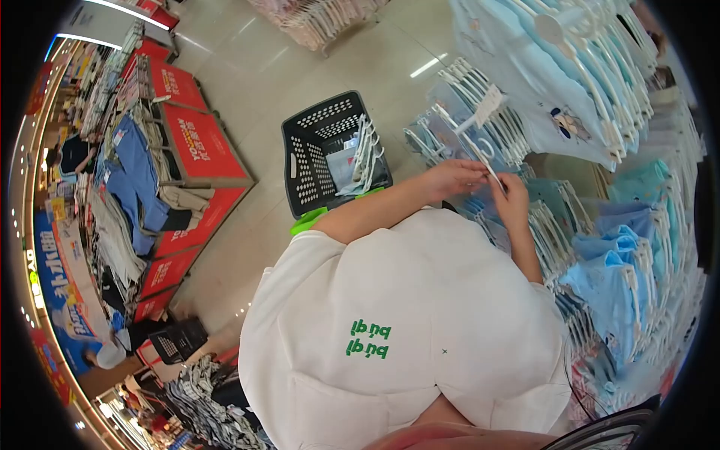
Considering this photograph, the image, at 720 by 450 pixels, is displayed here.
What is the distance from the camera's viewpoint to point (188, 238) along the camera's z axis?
1316mm

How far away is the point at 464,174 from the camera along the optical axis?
0.376 m

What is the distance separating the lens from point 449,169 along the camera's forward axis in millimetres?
387

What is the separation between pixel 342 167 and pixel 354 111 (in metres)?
0.397

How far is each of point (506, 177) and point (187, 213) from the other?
4.191 feet

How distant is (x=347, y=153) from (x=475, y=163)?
3.573 ft

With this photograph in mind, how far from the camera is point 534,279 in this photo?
0.335m

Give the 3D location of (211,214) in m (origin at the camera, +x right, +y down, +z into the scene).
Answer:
(-1.052, -0.012, 1.351)

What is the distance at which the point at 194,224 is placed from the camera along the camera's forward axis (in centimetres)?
98.5

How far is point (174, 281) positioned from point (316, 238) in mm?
2386

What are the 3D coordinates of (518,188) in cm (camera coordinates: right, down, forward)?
(28.9, -5.0, 35.3)

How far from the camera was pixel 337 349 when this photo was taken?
16.5cm

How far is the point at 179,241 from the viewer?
1.273 meters

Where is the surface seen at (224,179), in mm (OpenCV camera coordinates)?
(-835, -216, 1197)

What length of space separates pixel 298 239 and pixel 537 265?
0.435 m

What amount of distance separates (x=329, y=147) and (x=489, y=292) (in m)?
1.321

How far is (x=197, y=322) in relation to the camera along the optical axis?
2.104 metres

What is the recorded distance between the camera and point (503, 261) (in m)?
0.219
